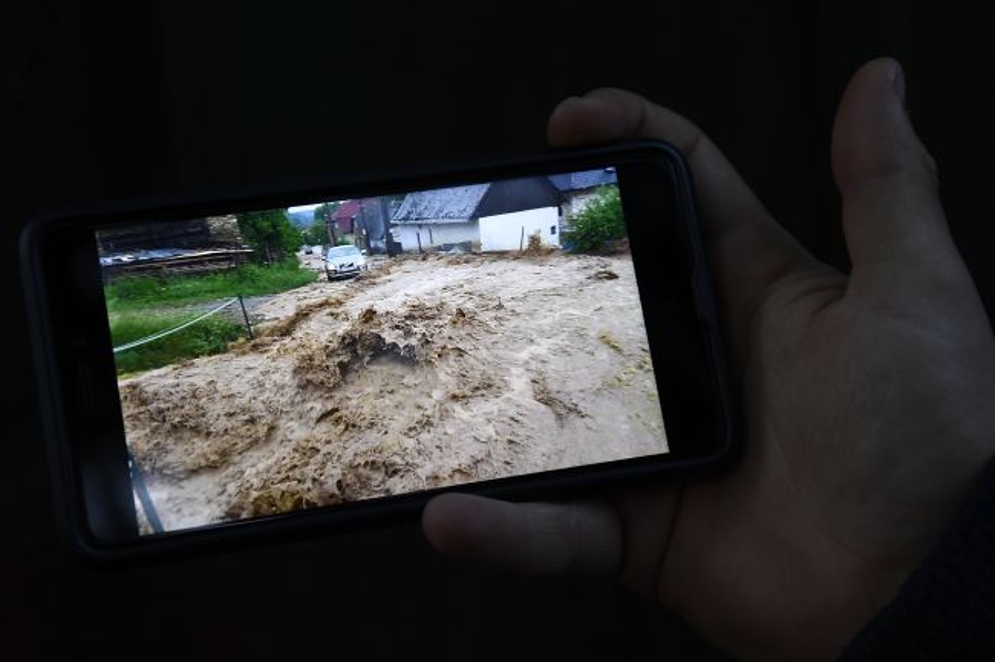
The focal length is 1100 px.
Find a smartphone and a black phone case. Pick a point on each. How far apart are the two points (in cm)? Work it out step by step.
Smartphone: pixel (371, 350), depth ≈ 24.4 cm
Black phone case: pixel (369, 507), depth ≈ 23.6 cm
Difference across the image ≈ 3.4 cm
Depth difference = 24.4 − 23.6 = 0.8 cm
Distance = √(difference across the image² + depth difference²) = √(3.4² + 0.8²) = 3.5 cm
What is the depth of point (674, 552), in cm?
24.6
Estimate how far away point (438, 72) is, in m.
0.343
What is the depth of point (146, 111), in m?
0.334
